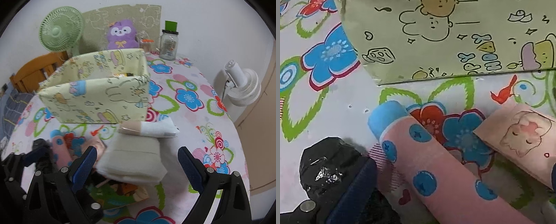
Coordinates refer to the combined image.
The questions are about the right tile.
distance from camera to the yellow cartoon-print box at (482, 17) = 0.118 metres
depth offset the spot at pixel (401, 73) relative to the pink wipes pack at (534, 136) = 0.044 metres
true distance the pink wipes pack at (534, 136) to the yellow cartoon-print box at (482, 17) = 0.078 metres
the spot at pixel (386, 214) range from camera = 0.117 metres
the spot at pixel (369, 10) depth = 0.117 metres
